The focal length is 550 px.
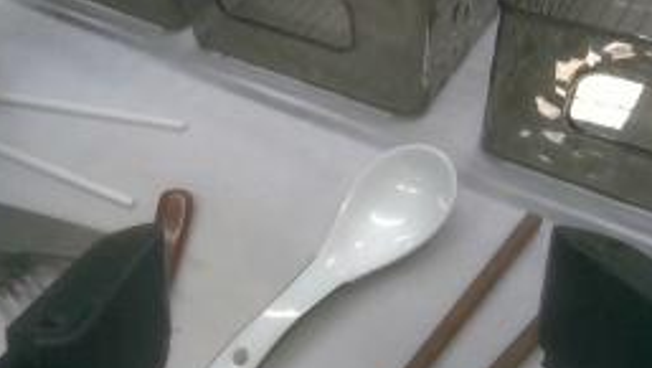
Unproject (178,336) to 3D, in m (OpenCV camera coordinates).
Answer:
(-0.059, 0.061, 0.216)

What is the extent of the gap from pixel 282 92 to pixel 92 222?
0.120 metres

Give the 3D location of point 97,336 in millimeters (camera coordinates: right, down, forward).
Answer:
(-28, 19, 66)

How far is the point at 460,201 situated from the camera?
0.812ft

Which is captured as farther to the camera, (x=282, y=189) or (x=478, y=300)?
(x=282, y=189)

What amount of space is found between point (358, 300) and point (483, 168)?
89 mm

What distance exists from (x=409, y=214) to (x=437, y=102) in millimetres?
74

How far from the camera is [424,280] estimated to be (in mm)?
224

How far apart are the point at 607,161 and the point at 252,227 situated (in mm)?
150

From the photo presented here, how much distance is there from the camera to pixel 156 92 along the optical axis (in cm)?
31.5

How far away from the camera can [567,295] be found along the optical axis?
94 mm

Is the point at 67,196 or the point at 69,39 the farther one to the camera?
the point at 69,39

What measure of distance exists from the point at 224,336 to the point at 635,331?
16.5cm

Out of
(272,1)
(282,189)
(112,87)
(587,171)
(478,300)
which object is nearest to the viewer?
(478,300)

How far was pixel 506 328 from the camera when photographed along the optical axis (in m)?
0.208

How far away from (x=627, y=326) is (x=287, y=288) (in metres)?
0.153

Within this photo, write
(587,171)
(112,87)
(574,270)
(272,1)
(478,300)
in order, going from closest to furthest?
1. (574,270)
2. (478,300)
3. (587,171)
4. (112,87)
5. (272,1)

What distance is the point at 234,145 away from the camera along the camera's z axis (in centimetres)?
28.2

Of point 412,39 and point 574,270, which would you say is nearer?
point 574,270

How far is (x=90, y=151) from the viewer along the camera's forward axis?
290 millimetres

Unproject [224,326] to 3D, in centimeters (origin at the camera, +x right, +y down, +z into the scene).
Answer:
(-4.1, 5.7, 21.8)

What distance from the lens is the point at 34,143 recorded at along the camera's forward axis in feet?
0.977

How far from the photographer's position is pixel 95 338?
0.212ft
